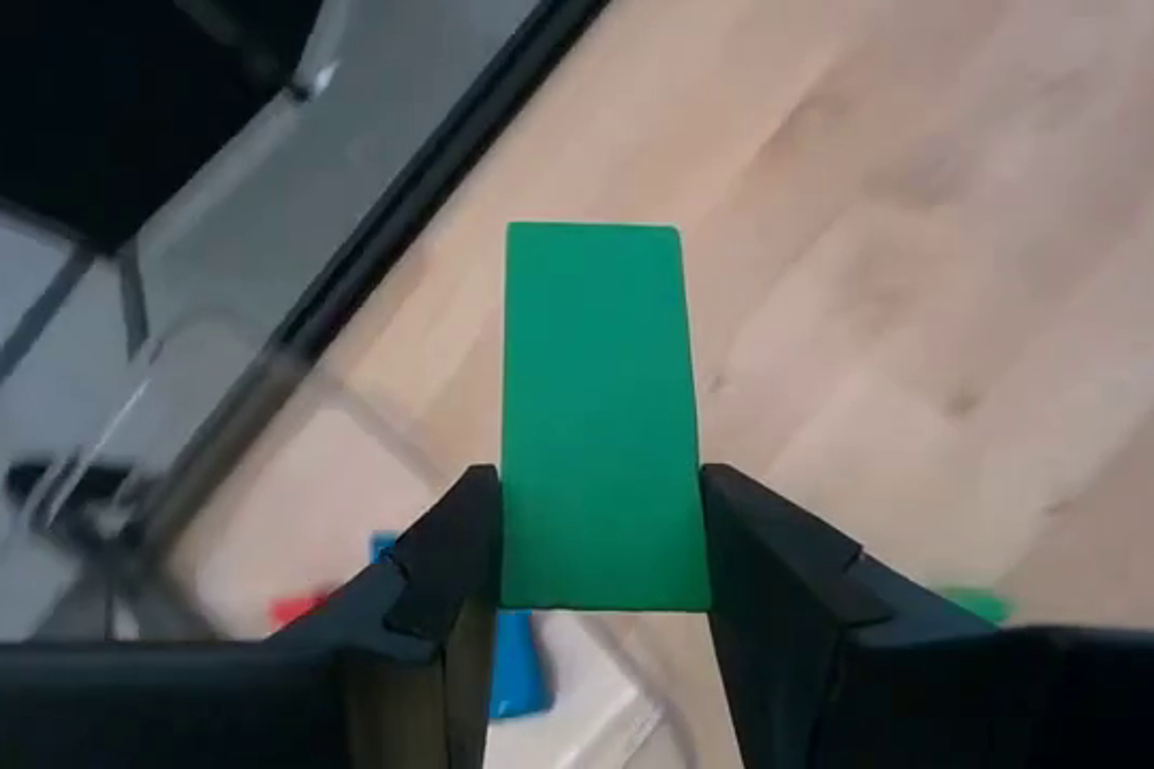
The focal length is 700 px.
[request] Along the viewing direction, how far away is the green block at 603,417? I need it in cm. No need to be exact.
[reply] 10 cm
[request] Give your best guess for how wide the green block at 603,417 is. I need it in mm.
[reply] 28 mm
